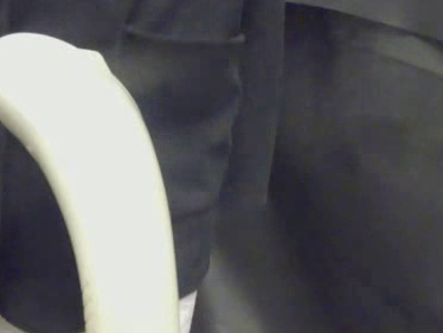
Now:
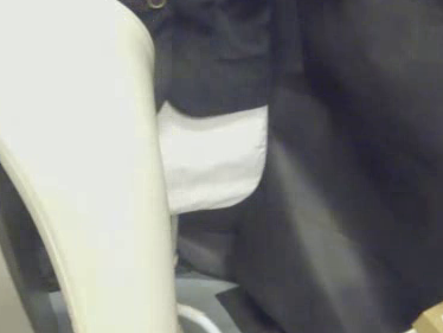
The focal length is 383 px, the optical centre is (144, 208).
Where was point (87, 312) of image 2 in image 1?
moved
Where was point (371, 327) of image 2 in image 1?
out of view
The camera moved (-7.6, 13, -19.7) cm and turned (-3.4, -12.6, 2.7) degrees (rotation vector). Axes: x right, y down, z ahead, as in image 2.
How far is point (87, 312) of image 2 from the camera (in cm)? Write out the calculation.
Match in image 1: it moved, so can't triangulate
Depth ≈ 10.9 cm
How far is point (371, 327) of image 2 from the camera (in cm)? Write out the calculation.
Match in image 1: out of view, so can't triangulate
Depth ≈ 71.5 cm
